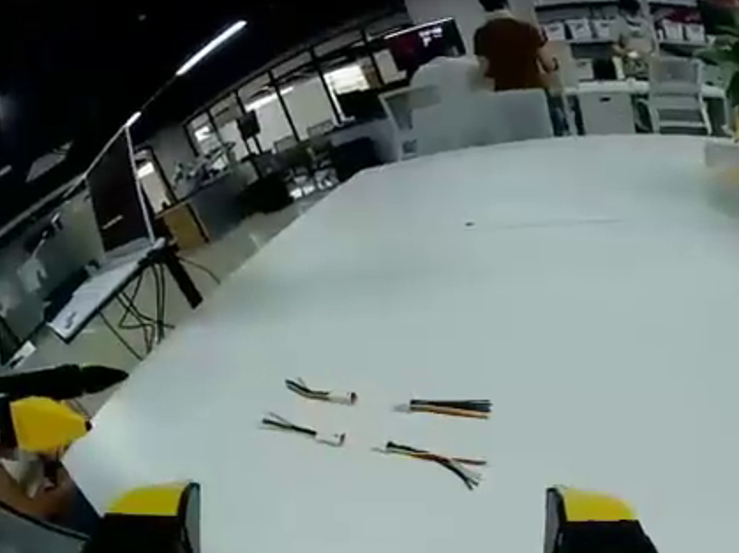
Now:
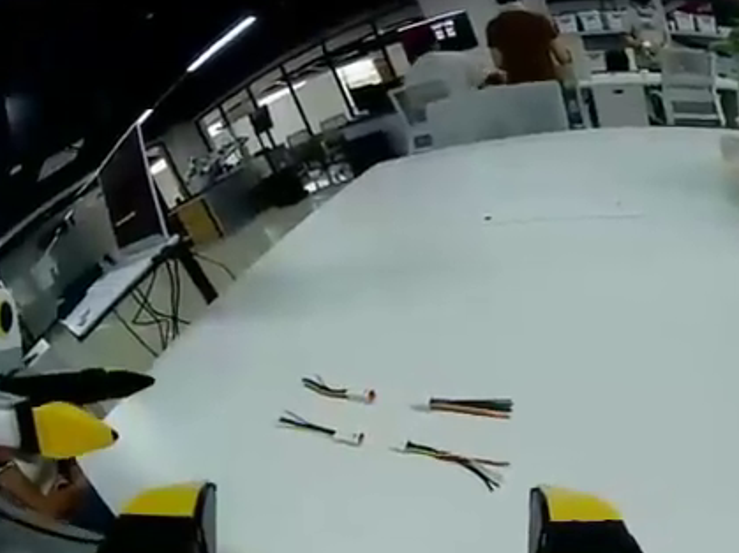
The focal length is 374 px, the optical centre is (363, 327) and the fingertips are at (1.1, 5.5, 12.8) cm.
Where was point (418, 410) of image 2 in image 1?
[399, 411]
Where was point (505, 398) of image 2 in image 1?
[483, 399]
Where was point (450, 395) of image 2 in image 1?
[431, 396]
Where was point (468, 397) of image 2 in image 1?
[448, 398]
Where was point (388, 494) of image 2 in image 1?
[369, 493]
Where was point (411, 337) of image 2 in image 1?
[393, 340]
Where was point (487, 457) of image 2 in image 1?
[466, 456]
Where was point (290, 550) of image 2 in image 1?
[272, 550]
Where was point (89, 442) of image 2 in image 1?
[64, 435]
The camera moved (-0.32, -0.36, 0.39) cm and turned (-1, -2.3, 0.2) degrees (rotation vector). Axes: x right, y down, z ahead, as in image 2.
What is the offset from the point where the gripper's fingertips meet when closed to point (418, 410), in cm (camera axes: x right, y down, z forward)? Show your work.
In image 1: (399, 411)
Lens distortion: small
With the camera's turn undone = (399, 411) rotated by (1, 2.3, -0.2) degrees = (414, 404)
Disparity in y = 404 - 410 = -6 px, too small to triangulate
Depth ≈ 30.0 cm
Right of the camera ≈ 4.6 cm
Down from the camera ≈ 6.9 cm
Offset = (right, down, depth) - fingertips = (4.6, 6.9, 30.0) - (1.1, 5.5, 12.8) = (3.5, 1.4, 17.2) cm
Would the fingertips close on that exact spot? no
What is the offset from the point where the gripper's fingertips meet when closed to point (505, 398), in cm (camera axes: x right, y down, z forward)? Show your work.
In image 1: (483, 399)
Lens distortion: small
With the camera's turn undone = (483, 399) rotated by (1, 2.3, -0.2) degrees = (500, 393)
Disparity in x = 500 - 505 = -5 px, too small to triangulate
Depth ≈ 27.4 cm
Right of the camera ≈ 11.1 cm
Down from the camera ≈ 5.6 cm
Offset = (right, down, depth) - fingertips = (11.1, 5.6, 27.4) - (1.1, 5.5, 12.8) = (10.0, 0.1, 14.6) cm
Would the fingertips close on that exact spot? no
